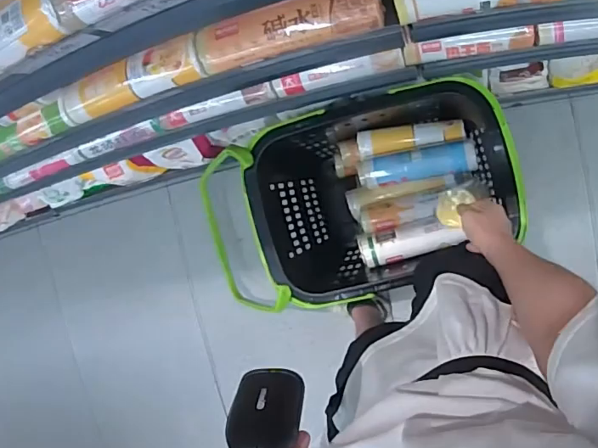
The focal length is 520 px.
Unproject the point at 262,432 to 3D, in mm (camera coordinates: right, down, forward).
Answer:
(-34, 176, 417)

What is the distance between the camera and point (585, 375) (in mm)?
260

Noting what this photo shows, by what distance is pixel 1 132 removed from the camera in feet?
2.56

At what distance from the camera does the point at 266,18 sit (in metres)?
0.64

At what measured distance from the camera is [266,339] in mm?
1520

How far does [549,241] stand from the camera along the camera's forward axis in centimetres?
132.2

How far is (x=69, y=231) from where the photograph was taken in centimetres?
175.3

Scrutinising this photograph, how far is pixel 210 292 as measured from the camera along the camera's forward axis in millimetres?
1595

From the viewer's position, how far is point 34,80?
486mm

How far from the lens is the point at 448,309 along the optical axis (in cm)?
50.2
